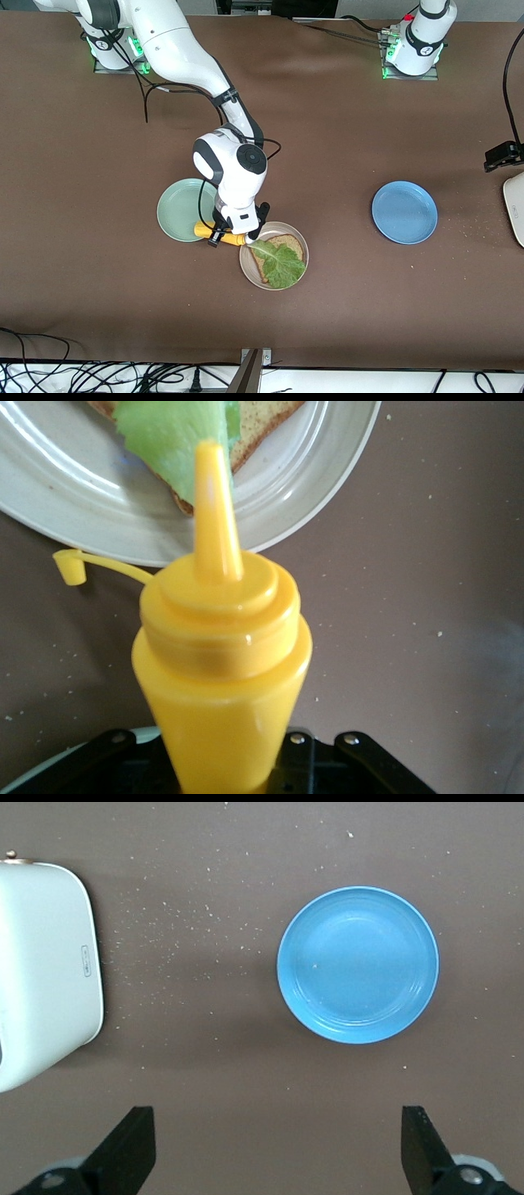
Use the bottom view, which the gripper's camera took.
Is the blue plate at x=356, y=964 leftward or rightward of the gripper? My answer: right.
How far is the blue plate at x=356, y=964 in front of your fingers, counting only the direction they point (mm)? Approx. 370 mm.
